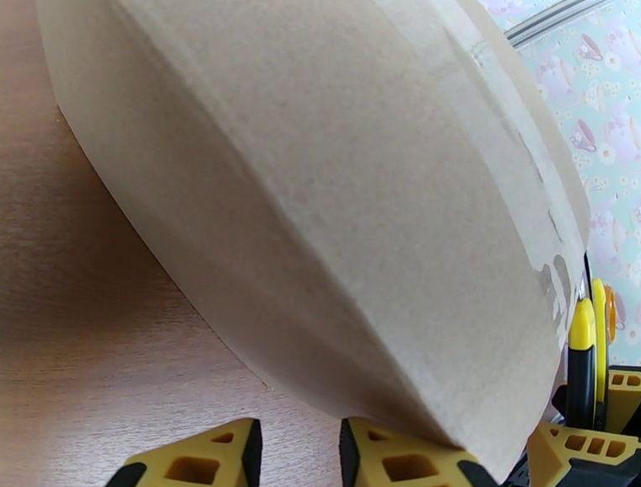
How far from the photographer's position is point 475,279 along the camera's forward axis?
2.61 inches

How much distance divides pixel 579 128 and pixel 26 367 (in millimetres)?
804

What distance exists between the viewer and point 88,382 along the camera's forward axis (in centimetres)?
15.1

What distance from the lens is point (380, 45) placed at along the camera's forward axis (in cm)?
6.3

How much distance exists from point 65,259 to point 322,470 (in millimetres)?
216

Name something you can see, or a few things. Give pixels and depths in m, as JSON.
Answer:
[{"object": "box wall", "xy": [322, 196], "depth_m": 0.052}, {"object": "knife", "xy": [582, 356], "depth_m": 0.109}]

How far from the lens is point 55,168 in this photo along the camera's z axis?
15.9 cm

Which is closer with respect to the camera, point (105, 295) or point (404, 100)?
point (404, 100)

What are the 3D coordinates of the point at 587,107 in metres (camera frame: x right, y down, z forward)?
(0.510, -0.259, 0.477)

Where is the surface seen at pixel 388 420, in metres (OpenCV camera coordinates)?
(0.018, 0.044, 0.081)

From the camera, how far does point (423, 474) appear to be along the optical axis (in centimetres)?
6.3

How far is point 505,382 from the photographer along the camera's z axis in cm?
7.0

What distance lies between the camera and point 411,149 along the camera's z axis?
6.2 cm

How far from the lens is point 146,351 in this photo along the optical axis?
17.3 cm

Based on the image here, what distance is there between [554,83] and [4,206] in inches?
32.10

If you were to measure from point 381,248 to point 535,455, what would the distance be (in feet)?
0.493

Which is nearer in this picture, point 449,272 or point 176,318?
point 449,272

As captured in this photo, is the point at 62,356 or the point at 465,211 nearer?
the point at 465,211
